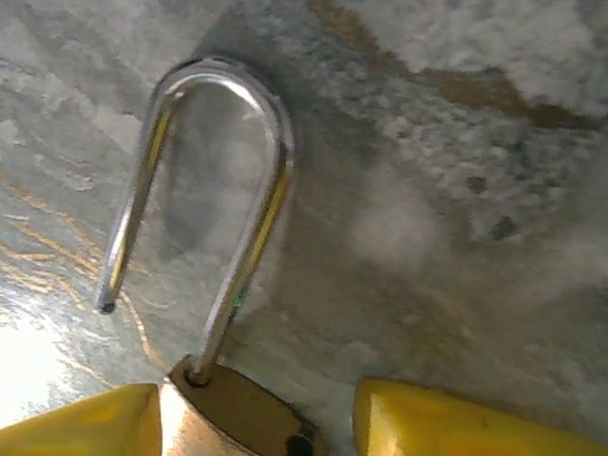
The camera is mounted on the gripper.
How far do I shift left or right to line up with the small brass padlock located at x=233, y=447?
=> Left: 0.5cm.
